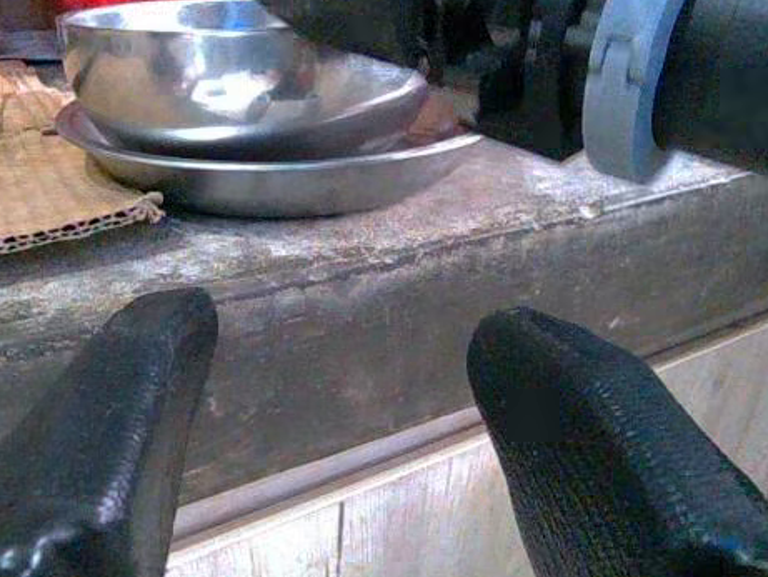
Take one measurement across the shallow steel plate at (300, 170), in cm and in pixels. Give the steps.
Real size ≈ 12.6 cm
Edge pixels: (88, 156), (437, 180)
Size in the image = √((437 - 88)² + (180 - 156)²) = 350 px
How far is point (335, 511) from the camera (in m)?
0.24
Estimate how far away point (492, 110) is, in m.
0.14
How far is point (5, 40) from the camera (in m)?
0.60
